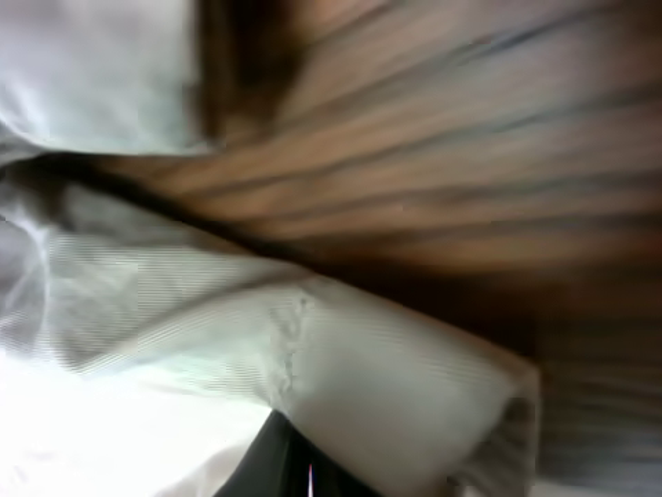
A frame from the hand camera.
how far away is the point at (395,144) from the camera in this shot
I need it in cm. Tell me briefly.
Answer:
Approximately 6.4 cm.
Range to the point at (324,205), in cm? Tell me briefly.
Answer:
Maybe 7.5 cm.
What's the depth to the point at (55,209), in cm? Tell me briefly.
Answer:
The point at (55,209) sits about 10.6 cm away.
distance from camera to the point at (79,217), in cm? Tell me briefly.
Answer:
The point at (79,217) sits about 10.4 cm away.
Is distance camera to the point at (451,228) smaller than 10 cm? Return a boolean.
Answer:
True
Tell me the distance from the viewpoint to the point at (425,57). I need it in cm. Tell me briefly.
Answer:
It's roughly 5.8 cm from the lens.
